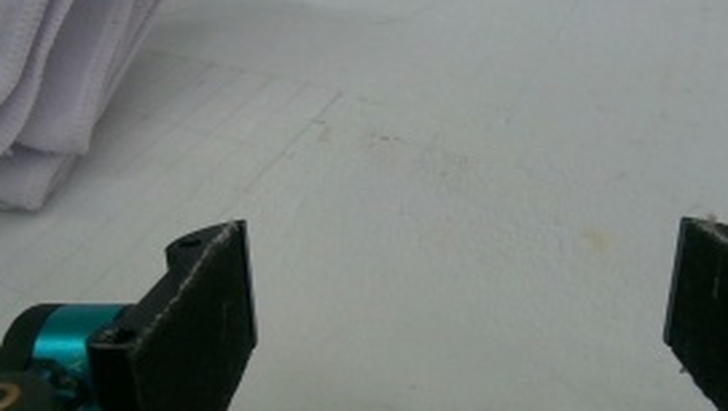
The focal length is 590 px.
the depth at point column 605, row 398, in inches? 5.7 inches
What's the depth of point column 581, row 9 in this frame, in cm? 29.5 centimeters
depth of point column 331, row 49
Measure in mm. 299 millimeters
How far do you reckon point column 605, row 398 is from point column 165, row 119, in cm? 21.8 centimeters
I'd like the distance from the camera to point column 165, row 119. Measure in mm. 273 millimeters
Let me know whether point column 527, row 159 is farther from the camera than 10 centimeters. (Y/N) Y
